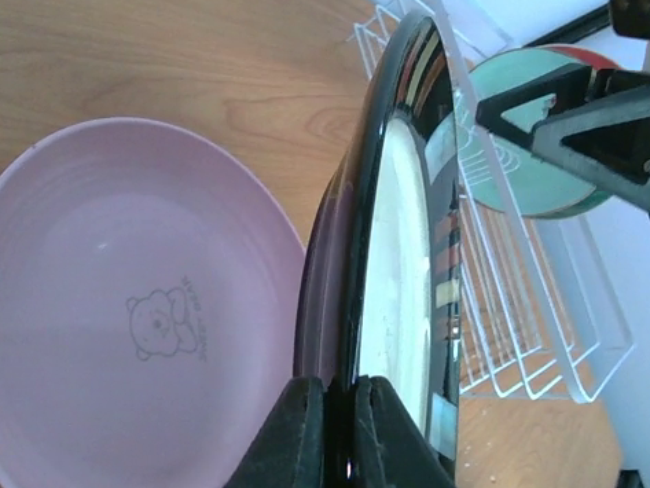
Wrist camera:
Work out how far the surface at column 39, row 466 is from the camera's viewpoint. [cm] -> 19.4 cm
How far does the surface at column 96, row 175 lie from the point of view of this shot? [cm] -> 25.3 cm
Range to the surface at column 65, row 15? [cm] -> 27.9 cm
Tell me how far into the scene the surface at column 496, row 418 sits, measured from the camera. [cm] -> 53.9 cm
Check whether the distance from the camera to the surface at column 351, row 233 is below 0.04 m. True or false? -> false
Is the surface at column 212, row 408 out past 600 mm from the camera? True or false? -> false
